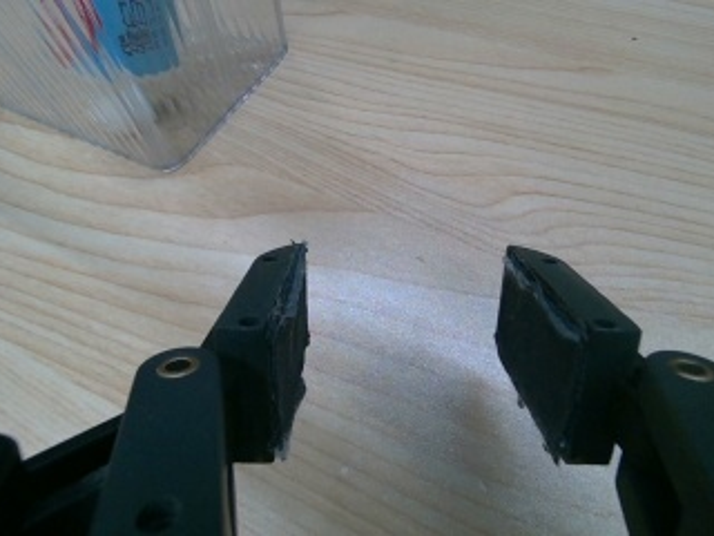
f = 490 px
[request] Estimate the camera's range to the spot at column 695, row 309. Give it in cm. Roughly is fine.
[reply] Its depth is about 13 cm.
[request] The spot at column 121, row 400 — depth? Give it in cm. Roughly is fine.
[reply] Estimated at 13 cm.
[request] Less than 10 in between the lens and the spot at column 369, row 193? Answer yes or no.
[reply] yes
